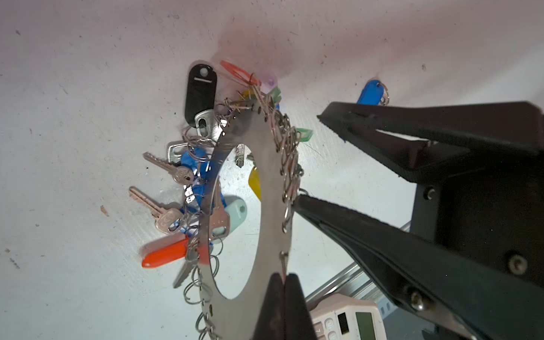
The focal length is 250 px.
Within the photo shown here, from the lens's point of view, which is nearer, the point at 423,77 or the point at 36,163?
the point at 36,163

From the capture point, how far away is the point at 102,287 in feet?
0.764

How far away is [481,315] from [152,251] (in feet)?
0.770

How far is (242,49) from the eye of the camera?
0.661ft

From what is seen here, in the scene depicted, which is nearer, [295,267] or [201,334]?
[201,334]

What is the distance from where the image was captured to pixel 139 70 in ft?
0.604

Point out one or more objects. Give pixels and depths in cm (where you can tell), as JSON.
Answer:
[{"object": "blue-tagged key", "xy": [371, 94], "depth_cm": 25.0}, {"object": "red tag", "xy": [164, 254], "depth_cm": 23.8}, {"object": "keyring", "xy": [267, 175]}, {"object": "black tag", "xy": [200, 94], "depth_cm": 20.1}]

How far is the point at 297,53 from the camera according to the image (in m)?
0.217

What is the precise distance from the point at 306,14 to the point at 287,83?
0.188ft

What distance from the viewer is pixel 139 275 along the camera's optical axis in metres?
0.241

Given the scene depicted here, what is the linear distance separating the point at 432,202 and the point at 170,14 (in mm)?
206

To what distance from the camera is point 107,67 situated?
178 millimetres

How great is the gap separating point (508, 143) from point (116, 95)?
0.227 m

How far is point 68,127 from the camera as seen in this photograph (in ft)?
0.601

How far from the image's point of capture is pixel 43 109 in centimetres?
17.5

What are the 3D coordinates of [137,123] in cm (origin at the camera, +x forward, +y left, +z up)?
(19.6, 10.3, 3.4)

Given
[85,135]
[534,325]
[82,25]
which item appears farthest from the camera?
[85,135]

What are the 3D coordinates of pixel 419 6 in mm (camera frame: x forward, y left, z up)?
(240, -153, 158)
